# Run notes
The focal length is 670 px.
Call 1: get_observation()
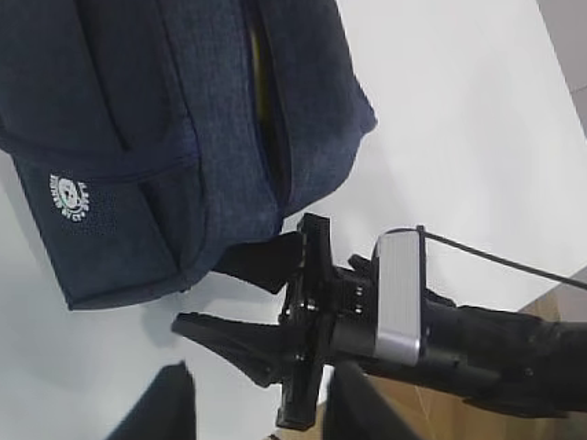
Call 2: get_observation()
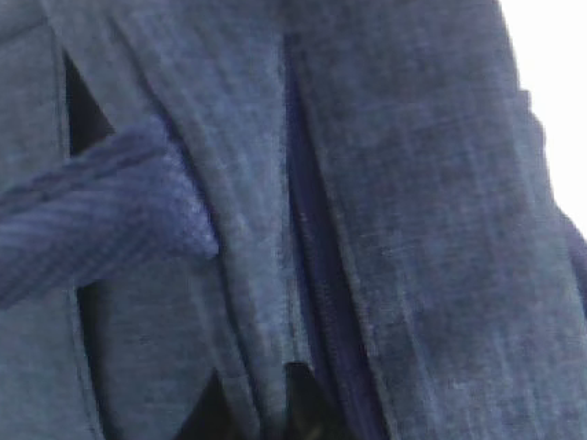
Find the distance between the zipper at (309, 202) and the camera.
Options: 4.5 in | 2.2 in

4.5 in

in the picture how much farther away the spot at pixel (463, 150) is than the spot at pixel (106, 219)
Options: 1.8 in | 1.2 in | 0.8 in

0.8 in

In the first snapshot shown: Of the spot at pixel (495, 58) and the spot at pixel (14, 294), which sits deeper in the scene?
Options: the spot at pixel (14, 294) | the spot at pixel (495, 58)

the spot at pixel (495, 58)

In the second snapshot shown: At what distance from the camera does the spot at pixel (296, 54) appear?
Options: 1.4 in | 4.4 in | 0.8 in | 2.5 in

4.4 in

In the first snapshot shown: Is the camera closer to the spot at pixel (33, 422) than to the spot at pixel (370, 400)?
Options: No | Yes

No

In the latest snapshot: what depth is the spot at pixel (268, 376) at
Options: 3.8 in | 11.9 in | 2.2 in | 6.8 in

3.8 in

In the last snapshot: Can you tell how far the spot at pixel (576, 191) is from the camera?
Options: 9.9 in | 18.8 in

18.8 in

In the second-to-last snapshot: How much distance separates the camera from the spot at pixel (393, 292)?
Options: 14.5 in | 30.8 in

14.5 in

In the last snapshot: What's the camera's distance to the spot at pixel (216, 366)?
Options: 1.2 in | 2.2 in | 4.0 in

4.0 in

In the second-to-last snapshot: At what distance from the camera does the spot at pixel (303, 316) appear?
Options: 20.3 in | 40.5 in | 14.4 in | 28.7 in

14.4 in

